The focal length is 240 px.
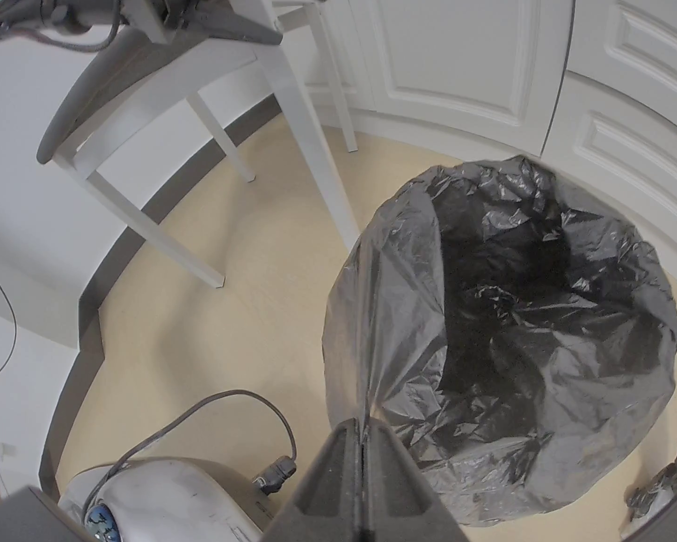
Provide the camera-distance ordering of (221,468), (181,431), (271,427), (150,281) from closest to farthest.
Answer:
(221,468), (271,427), (181,431), (150,281)

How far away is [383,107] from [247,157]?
0.522m

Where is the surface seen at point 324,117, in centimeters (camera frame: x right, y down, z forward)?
(-5.0, -50.3, 73.5)

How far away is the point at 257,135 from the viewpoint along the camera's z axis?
36.18 inches

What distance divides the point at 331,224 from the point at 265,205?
22.0 cm

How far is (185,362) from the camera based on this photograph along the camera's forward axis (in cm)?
46.8

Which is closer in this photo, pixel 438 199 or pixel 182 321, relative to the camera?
pixel 438 199

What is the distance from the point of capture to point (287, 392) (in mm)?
368

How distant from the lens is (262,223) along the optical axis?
1.970 ft

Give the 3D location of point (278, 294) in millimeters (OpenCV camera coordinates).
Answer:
(-119, 44, 474)

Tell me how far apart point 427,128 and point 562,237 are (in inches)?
19.00

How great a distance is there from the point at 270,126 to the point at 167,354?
90.6cm

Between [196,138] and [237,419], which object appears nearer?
[237,419]

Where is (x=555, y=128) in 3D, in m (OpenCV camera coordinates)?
(0.356, -0.254, 0.287)

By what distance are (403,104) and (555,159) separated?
13.48 inches

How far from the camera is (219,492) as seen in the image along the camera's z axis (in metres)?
0.130

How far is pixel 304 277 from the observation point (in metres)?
0.476

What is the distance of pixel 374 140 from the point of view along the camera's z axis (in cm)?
64.7

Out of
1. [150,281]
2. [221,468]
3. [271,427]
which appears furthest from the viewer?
[150,281]

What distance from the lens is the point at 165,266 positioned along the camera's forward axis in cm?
66.8

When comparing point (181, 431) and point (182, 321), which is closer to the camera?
point (181, 431)

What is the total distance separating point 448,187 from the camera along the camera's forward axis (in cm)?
16.6

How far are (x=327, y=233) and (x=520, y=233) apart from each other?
0.387 meters
